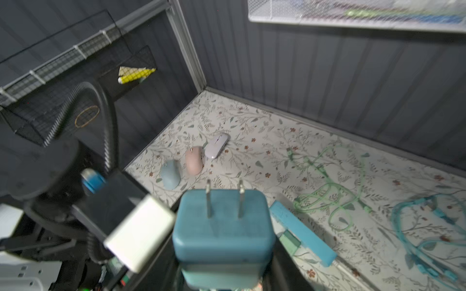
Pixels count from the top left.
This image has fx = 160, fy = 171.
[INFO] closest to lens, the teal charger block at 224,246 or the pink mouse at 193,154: the teal charger block
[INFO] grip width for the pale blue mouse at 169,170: 6 cm
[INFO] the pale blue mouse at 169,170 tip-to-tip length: 10 cm
